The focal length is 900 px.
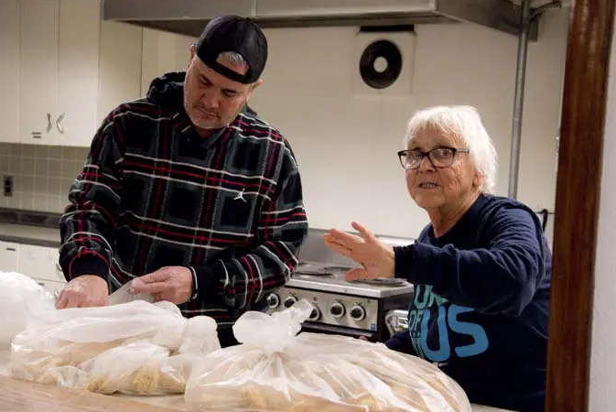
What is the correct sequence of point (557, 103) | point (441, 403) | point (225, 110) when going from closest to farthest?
point (441, 403) < point (225, 110) < point (557, 103)

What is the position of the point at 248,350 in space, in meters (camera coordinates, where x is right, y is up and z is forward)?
(-0.09, -0.23, 1.42)

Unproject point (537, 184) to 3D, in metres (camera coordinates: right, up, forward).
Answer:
(0.99, 0.09, 3.91)

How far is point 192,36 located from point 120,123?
7.74 ft

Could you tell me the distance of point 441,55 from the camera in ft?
13.3

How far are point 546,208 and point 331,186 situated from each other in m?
1.03

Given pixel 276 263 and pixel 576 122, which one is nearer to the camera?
pixel 576 122

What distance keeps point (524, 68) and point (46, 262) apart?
2.47 meters

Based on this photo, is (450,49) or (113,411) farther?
(450,49)

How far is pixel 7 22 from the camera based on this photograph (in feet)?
15.9

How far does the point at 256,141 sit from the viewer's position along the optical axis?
2142mm

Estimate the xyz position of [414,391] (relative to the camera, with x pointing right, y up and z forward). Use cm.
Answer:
(16, -27, 132)

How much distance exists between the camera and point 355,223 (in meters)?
1.54

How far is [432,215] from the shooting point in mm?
1938

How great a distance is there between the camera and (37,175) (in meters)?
5.26

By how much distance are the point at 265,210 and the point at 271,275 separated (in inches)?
6.5

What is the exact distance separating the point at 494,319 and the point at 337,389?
0.53 metres

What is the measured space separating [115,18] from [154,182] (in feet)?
6.49

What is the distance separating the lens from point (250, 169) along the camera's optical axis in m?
2.13

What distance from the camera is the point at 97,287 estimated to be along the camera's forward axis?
1.78m

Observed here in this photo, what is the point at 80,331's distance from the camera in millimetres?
1560

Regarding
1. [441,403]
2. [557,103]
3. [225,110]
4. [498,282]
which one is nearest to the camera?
[441,403]
